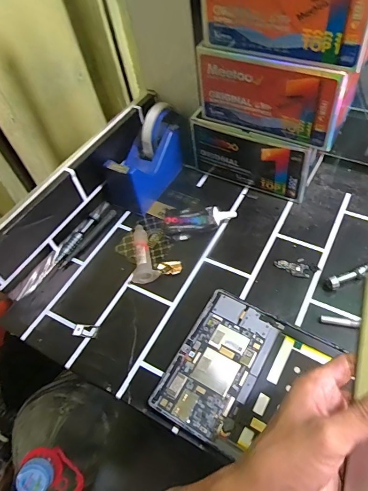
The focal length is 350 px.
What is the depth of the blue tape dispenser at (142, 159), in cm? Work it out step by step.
Edges: (178, 115), (108, 199)
Actual size across the line of sight ≈ 16.1 cm
Apparent size = √((178 - 108)² + (199 - 115)²) = 109 px
Distance = focal length · actual size / apparent size = 350 · 16.1 / 109 = 51.7 cm
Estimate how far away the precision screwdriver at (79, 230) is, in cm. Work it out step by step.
Edges: (110, 204), (54, 262)
Actual size across the line of sight ≈ 11.2 cm
Apparent size = √((110 - 54)² + (262 - 204)²) = 81 px
Distance = focal length · actual size / apparent size = 350 · 11.2 / 81 = 48.4 cm
